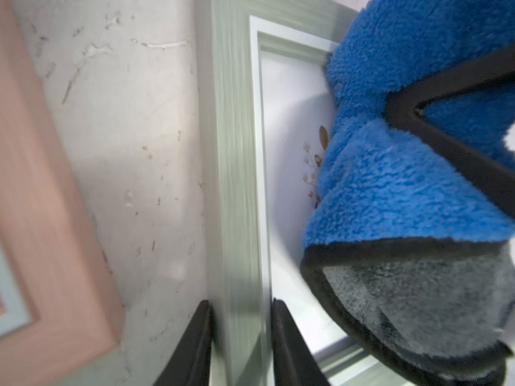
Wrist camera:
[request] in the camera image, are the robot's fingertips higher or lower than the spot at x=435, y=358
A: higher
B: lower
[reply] A
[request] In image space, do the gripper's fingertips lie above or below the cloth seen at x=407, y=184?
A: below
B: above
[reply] A
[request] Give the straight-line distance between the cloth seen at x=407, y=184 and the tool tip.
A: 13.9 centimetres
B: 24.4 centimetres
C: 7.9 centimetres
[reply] C
